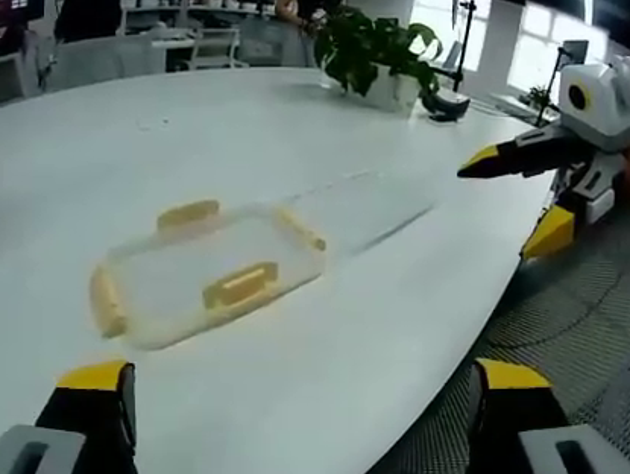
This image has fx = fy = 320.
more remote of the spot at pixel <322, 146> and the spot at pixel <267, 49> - The spot at pixel <267, 49>.
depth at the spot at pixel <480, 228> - 38 centimeters.
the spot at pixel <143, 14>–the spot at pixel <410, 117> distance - 566 centimeters.
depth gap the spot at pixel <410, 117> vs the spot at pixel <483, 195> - 35 centimeters.
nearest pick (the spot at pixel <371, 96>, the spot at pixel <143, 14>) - The spot at pixel <371, 96>.
